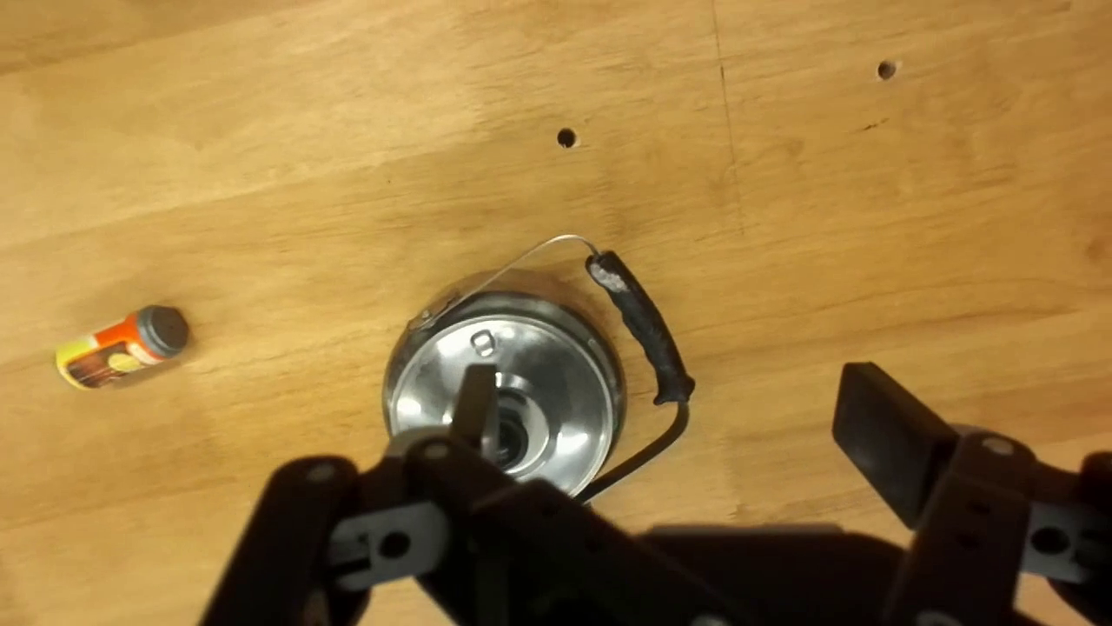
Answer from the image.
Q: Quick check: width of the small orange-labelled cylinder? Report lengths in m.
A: 0.025 m.
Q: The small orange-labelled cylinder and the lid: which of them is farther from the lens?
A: The small orange-labelled cylinder.
